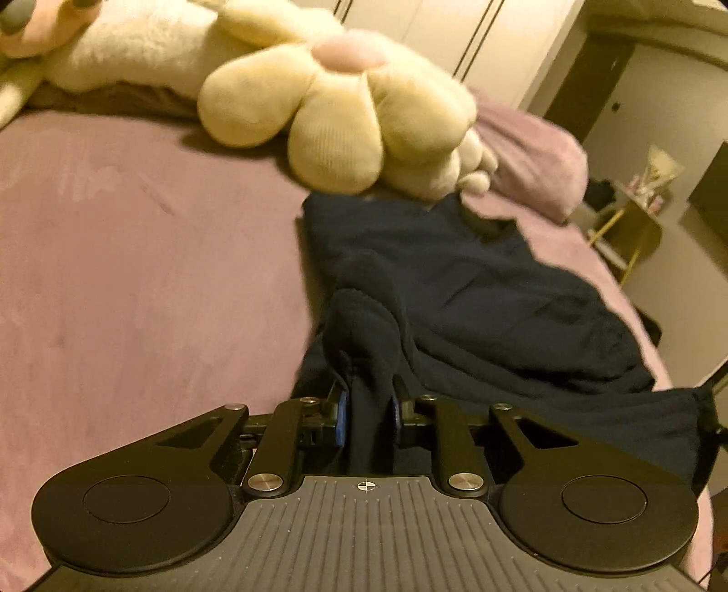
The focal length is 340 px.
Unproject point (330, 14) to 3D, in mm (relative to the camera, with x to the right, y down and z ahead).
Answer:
(-70, -591, 510)

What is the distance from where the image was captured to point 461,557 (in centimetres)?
4.1

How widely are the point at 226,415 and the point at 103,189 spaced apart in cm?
41.7

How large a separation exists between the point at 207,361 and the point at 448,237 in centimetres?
30.5

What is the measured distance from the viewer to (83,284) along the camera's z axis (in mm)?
234

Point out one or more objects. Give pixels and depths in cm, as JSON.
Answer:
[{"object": "cream flower-shaped plush", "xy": [337, 105], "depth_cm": 45.0}, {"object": "large dark navy garment", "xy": [478, 292], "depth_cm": 35.7}, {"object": "purple bed cover", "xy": [137, 273], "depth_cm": 26.9}]

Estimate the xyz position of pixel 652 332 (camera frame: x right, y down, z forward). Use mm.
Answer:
(1680, 175, 1444)

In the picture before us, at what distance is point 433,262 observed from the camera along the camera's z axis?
364 millimetres

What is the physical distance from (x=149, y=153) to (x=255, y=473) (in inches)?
21.26

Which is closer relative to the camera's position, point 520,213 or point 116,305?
point 116,305

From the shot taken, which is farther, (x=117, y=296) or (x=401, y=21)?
(x=401, y=21)

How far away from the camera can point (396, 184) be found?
546 millimetres

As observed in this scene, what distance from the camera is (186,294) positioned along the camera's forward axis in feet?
0.912

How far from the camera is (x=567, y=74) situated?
262.7 cm

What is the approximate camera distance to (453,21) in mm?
1422

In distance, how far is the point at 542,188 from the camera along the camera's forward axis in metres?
0.760

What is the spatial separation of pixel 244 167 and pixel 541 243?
61.7 centimetres

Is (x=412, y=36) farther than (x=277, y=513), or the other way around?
(x=412, y=36)
